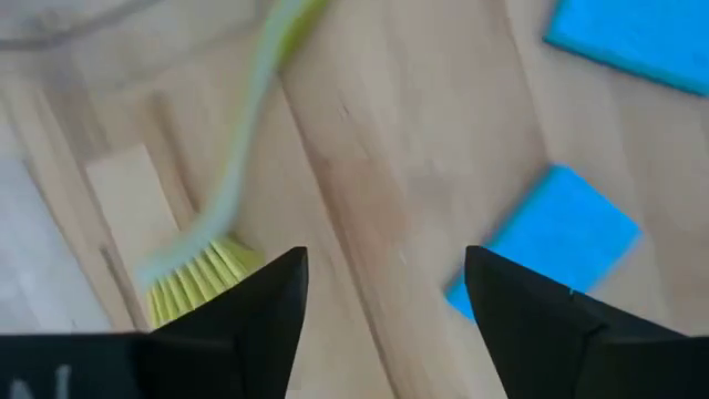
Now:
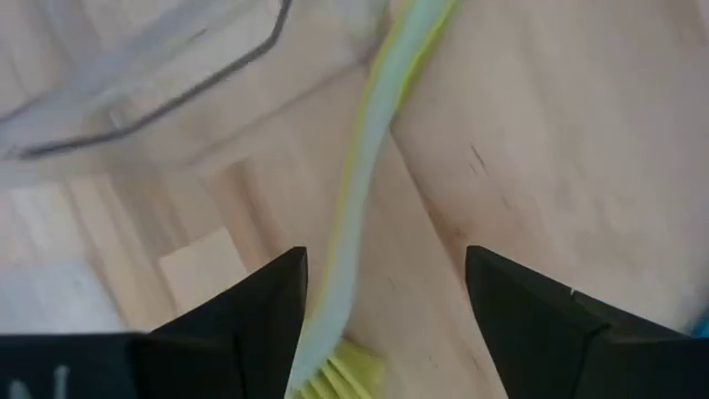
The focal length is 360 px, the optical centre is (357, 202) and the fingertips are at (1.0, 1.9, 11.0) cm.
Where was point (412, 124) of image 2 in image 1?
[298, 80]
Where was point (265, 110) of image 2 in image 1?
[177, 49]
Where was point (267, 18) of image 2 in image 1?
out of view
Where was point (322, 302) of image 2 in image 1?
[212, 205]
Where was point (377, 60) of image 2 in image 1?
[267, 18]
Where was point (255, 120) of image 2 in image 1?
[171, 59]
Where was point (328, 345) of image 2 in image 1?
[212, 232]
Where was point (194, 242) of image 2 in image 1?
[117, 155]
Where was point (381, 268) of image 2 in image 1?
[264, 186]
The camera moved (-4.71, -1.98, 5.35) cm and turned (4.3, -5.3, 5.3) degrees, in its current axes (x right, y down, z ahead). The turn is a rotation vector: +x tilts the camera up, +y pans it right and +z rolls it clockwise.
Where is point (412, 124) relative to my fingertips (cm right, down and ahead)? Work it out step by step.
In image 1: (298, 80)
Lens distortion: small
Corrected for the turn = (298, 80) rotated by (-4.3, 5.3, -5.3) degrees = (323, 115)
Disparity in x = 323 - 412 = -89 px
Pixels from centre = 323 - 357 = -34 px
Depth = (focal length * move right - pixels from centre * move ahead) / disparity = (360 * (-4.71) - (-34) * 5.35) / (-89) = (-1695.6 - (-181.9)) / (-89) = -1513.7 / (-89) = 17.0 cm
Right of the camera = (x - centre x) * depth / focal length = (412 - 357) * 17.0 / 360 = 2.6 cm
Down from the camera = (y - centre y) * depth / focal length = (124 - 202) * 17.0 / 360 = -3.7 cm
From the fingertips = (right, down, depth) - fingertips = (2.6, -3.7, 17.0) - (1.0, 1.9, 11.0) = (1.6, -5.6, 6.0) cm
Between the fingers? no
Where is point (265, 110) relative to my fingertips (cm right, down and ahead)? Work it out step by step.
In image 1: (177, 49)
Lens distortion: small
Corrected for the turn = (177, 49) rotated by (-4.3, 5.3, -5.3) degrees = (210, 100)
Disparity in x = 210 - 265 = -55 px
Pixels from centre = 210 - 357 = -147 px
Depth = (focal length * move right - pixels from centre * move ahead) / disparity = (360 * (-4.71) - (-147) * 5.35) / (-55) = (-1695.6 - (-786.45)) / (-55) = -909.15 / (-55) = 16.5 cm
Right of the camera = (x - centre x) * depth / focal length = (265 - 357) * 16.5 / 360 = -4.2 cm
Down from the camera = (y - centre y) * depth / focal length = (110 - 202) * 16.5 / 360 = -4.2 cm
From the fingertips = (right, down, depth) - fingertips = (-4.2, -4.2, 16.5) - (1.0, 1.9, 11.0) = (-5.2, -6.1, 5.5) cm
Between the fingers? no
